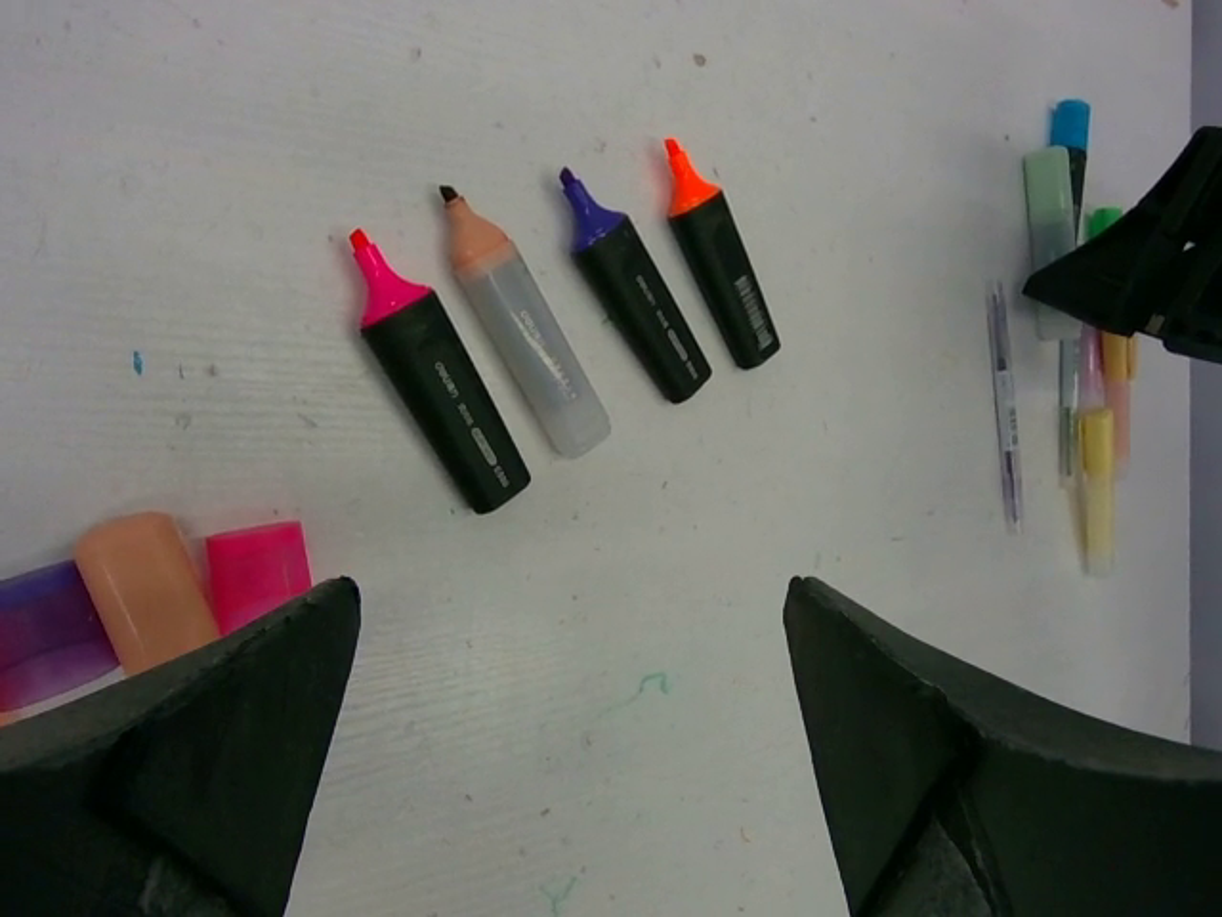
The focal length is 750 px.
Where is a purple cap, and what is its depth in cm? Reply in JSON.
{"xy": [46, 621], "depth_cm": 18.3}
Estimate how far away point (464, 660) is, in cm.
26.0
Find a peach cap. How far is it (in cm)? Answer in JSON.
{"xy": [146, 583], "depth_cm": 19.2}
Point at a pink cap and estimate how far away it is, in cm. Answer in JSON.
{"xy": [258, 575], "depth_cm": 21.0}
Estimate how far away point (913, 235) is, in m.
0.400
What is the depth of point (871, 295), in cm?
38.1
